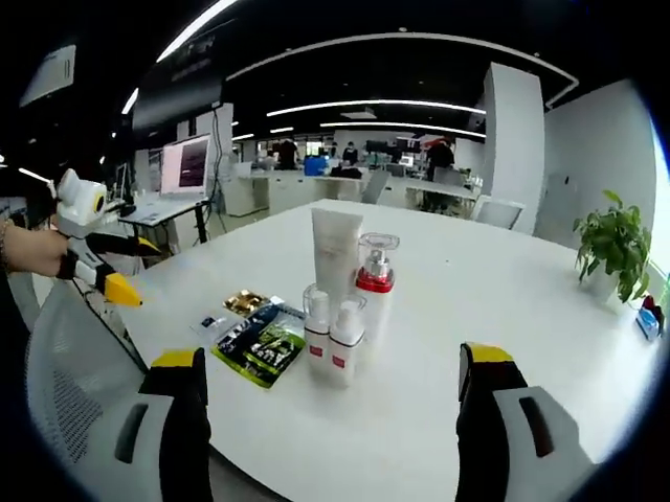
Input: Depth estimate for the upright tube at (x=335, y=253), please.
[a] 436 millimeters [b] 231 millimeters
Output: [b] 231 millimeters
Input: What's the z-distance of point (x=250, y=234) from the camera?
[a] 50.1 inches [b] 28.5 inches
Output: [b] 28.5 inches
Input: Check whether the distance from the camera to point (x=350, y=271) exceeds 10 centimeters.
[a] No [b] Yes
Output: [b] Yes
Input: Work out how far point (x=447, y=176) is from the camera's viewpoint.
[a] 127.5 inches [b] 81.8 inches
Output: [a] 127.5 inches
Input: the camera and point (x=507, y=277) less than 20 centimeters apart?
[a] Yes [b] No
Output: [b] No
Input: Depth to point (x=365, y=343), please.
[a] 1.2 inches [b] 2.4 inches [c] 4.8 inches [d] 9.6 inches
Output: [d] 9.6 inches
